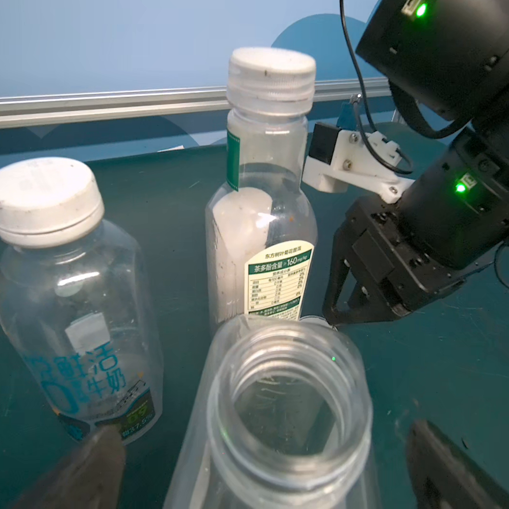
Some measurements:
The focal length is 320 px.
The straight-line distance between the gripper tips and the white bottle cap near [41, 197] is 4 in.
